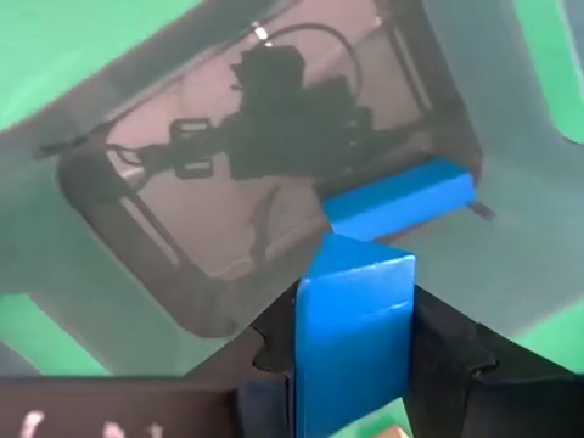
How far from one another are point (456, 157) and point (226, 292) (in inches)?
5.45

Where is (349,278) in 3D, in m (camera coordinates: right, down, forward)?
(0.011, 0.011, 0.075)

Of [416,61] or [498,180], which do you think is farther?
[498,180]

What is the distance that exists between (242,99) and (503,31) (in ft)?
0.40

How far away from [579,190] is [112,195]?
0.20 m

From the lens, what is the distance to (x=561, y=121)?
19.3 centimetres

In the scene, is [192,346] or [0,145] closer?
[0,145]

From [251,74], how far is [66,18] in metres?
0.07

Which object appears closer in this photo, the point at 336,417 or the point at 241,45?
the point at 336,417

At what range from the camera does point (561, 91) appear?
187 mm

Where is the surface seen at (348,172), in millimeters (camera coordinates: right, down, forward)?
(28, -23, 193)

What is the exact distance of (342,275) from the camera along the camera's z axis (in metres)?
0.07

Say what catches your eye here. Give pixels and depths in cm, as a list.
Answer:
- blue block (353, 327): 7.6 cm

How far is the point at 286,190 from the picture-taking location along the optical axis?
195mm

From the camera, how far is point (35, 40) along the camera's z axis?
0.16 metres

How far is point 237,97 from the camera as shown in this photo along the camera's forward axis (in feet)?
0.58

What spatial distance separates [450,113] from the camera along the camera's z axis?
18.6 cm

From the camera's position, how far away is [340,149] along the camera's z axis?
189mm
